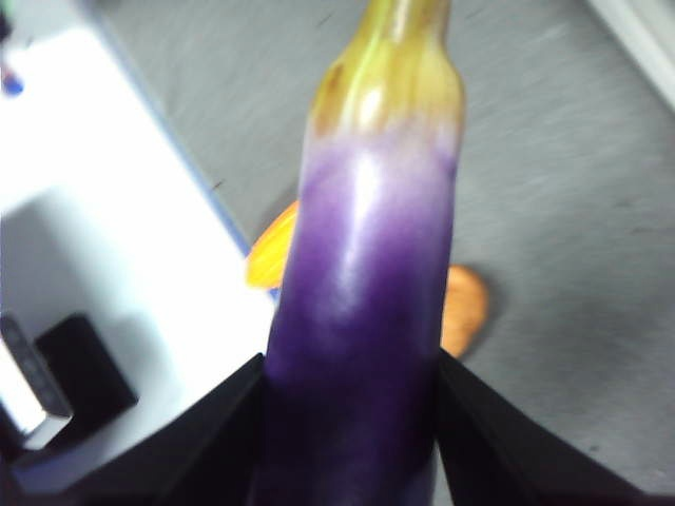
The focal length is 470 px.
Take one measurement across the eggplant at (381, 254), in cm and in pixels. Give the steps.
Physical span: about 3.4 cm
Edges: (291, 248), (448, 260)
Apparent span = sqrt((448 - 291)^2 + (260 - 248)^2) = 157 px
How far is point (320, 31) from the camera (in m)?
0.39
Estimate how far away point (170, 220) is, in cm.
38.1
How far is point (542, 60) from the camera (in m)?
0.38
